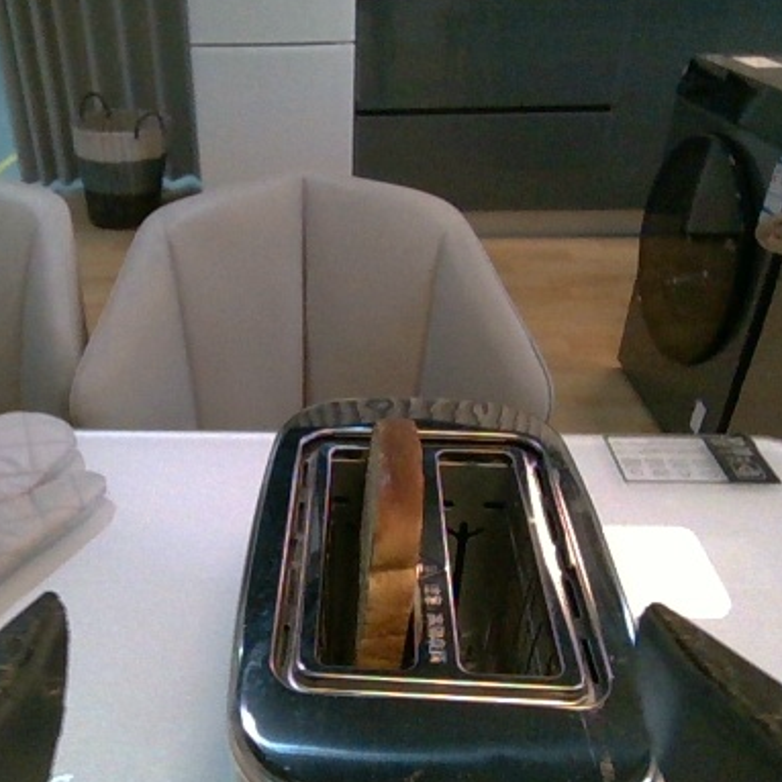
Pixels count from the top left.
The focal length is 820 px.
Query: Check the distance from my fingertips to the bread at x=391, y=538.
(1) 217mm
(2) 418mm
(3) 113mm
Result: (1) 217mm
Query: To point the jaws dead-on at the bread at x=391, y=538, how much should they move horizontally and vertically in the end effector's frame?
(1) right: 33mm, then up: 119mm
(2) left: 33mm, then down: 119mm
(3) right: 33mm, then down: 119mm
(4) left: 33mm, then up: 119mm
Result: (3) right: 33mm, then down: 119mm
